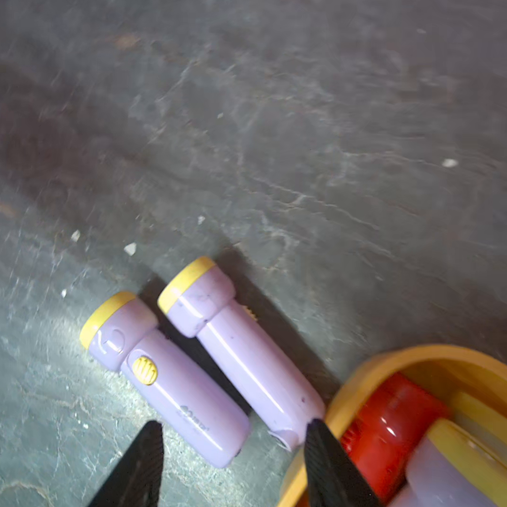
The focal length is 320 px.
Moving the lilac flashlight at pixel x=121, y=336 away from the photo's centre by pushing: which side is the pusher on, left or right? -> Right.
Scanning sideways across the image, starting from which edge, left or right, would the lilac flashlight turn up later? -> Right.
As the camera sees it, are both 'the gripper isn't right of the yellow button at pixel x=144, y=366' and 'the yellow button at pixel x=144, y=366 isn't left of the gripper' true? -> No.
